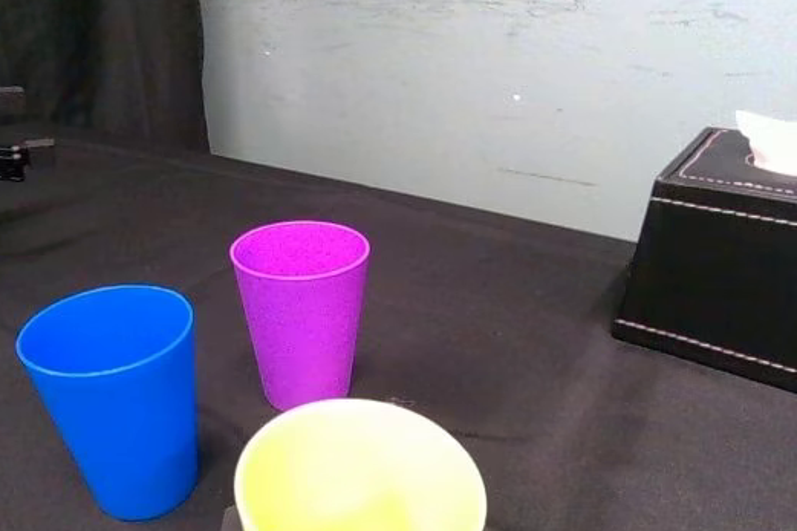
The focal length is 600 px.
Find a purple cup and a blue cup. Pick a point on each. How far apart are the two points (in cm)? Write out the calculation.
Purple cup: at (302, 291), depth ≈ 25.1 cm
Blue cup: at (109, 352), depth ≈ 25.6 cm
Difference across the image ≈ 8.6 cm
Depth difference = 25.6 − 25.1 = 0.5 cm
Total distance = √(difference across the image² + depth difference²) = √(8.6² + 0.5²) = 8.6 cm
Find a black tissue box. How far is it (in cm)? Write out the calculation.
Pixel: (710, 297)
Edge pixels: (702, 362), (760, 170)
Size in pixels = √((760 − 702)² + (362 − 170)²) = 201 px
True size ≈ 10.1 cm
Distance = focal length × true size ÷ size in pixels = 600 × 10.1 ÷ 201 = 30.1 cm
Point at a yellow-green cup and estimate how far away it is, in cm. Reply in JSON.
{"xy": [363, 504], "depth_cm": 17.8}
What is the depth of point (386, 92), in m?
0.821
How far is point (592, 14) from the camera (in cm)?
62.9
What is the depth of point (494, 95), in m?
0.730
